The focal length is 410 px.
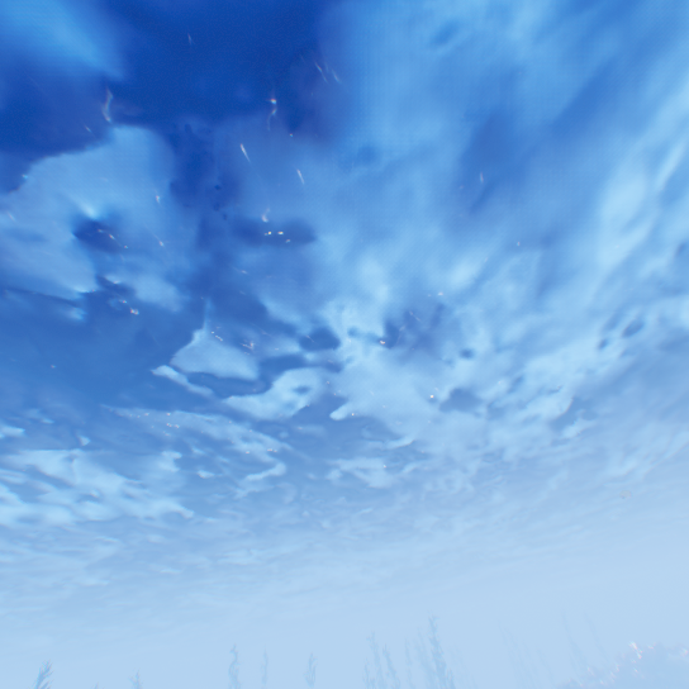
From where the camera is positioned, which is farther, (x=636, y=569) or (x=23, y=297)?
(x=636, y=569)

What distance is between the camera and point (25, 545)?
67.1 ft

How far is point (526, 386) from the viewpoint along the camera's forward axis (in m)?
15.0

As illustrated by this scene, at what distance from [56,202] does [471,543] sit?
36.9 meters

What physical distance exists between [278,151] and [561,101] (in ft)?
16.9

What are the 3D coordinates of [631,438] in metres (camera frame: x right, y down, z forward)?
(14.52, 4.75, 20.61)

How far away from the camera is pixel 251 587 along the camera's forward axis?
35.5 metres

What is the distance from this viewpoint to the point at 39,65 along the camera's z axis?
5707 millimetres

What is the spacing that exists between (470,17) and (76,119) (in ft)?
20.6

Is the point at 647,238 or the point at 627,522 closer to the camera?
the point at 647,238

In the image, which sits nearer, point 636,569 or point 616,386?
point 616,386

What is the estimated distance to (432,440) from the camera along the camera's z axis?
17.4m

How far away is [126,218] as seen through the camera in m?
7.71

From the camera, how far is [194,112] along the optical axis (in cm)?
644

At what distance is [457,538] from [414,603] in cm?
3592

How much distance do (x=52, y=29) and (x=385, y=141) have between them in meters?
5.11

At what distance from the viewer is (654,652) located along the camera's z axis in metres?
31.7

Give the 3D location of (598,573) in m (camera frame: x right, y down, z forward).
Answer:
(39.04, 35.04, 63.37)

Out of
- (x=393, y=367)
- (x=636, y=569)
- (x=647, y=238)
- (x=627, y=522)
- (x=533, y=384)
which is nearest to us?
(x=647, y=238)

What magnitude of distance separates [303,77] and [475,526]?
3122 cm

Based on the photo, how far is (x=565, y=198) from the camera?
8.70 m

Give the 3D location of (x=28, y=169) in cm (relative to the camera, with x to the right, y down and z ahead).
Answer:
(-535, -298, 679)

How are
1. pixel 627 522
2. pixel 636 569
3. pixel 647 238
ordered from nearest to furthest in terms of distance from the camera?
pixel 647 238 < pixel 627 522 < pixel 636 569
